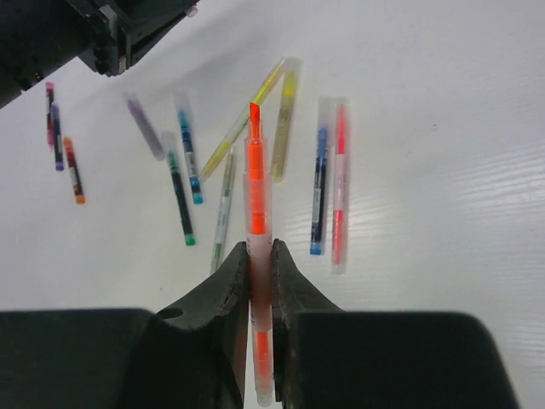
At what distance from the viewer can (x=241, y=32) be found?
0.36 meters

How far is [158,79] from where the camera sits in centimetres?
42.2

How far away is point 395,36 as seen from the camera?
0.923 ft

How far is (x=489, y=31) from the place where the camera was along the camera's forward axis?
247mm

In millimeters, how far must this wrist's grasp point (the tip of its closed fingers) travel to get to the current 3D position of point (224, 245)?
201

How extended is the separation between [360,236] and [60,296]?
0.44m

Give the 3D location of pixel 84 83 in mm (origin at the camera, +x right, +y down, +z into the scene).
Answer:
(-287, -187, 504)

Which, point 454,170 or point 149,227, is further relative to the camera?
point 149,227

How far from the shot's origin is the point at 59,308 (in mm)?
475

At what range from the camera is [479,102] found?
24.5cm

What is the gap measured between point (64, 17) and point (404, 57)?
0.839 ft

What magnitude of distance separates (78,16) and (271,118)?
0.569ft

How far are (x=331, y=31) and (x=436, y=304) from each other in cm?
25.2

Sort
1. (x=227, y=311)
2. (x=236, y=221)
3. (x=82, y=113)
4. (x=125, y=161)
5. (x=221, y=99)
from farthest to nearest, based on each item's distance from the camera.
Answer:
1. (x=82, y=113)
2. (x=125, y=161)
3. (x=221, y=99)
4. (x=236, y=221)
5. (x=227, y=311)

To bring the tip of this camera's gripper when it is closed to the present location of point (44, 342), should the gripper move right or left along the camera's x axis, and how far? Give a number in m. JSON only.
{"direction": "left", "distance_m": 0.018}

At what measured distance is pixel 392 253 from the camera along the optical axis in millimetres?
265

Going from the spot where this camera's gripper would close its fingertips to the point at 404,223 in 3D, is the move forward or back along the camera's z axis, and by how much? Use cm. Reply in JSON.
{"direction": "forward", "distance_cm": 11.3}

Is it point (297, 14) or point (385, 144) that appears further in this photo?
point (297, 14)

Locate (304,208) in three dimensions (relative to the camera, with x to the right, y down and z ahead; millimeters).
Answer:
(27, 1, 306)

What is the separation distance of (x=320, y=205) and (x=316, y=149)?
0.05 meters

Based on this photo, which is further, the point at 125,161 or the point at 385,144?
the point at 125,161

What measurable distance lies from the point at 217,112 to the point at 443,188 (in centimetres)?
24.0

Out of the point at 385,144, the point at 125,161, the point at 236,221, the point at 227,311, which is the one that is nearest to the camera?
the point at 227,311

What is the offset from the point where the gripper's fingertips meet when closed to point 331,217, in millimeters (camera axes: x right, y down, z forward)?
(55, -10, 141)

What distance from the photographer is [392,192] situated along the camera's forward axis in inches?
10.61

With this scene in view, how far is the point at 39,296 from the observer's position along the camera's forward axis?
505 millimetres

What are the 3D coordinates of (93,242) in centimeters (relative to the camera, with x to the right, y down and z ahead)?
(-24.5, 4.8, 45.3)
